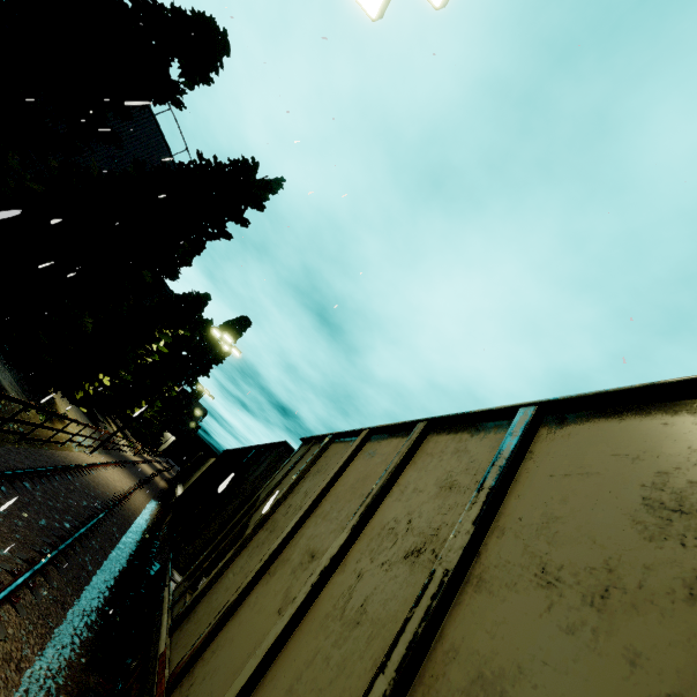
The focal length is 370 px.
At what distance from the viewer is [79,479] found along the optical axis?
14.0 meters

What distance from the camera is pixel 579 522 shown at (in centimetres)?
153

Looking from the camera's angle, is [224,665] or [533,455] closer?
[533,455]

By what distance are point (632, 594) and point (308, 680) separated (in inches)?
67.0

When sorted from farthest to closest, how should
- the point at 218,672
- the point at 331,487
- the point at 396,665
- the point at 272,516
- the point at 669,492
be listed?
the point at 272,516, the point at 331,487, the point at 218,672, the point at 396,665, the point at 669,492

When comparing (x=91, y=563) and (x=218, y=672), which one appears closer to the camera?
(x=218, y=672)

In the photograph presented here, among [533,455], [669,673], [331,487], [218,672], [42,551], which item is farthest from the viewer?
[42,551]

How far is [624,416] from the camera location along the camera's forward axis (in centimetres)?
179

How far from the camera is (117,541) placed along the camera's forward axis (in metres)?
11.7

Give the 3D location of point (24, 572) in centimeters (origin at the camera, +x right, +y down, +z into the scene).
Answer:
(-494, 345, 574)

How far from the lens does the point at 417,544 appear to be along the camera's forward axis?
2190 millimetres

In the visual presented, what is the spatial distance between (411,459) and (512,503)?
1.25 m

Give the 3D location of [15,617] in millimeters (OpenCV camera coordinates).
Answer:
(-4571, 3727, 5165)

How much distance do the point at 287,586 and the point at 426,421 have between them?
175 cm

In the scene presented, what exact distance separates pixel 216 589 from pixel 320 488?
166cm

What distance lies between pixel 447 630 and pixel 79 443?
22947 mm

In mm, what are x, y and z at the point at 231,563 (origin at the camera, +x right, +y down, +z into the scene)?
(-1370, 2552, 4367)

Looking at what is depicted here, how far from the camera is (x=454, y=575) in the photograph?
67.8 inches

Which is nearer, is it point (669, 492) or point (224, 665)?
point (669, 492)

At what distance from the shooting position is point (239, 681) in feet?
7.51

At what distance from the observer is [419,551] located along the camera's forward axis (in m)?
2.13

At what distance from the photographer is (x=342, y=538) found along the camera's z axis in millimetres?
2741

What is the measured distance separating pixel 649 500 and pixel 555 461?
512 millimetres
